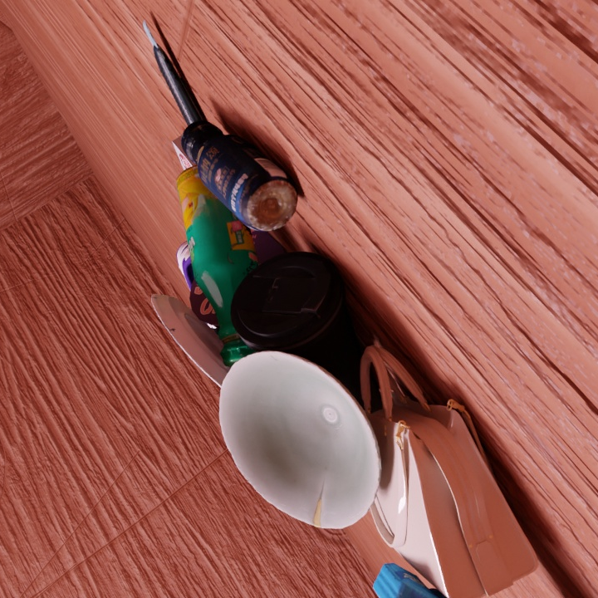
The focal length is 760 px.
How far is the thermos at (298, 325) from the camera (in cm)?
75.2
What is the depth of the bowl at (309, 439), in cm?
68.6
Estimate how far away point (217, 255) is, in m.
0.752
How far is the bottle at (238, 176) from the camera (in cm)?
68.8
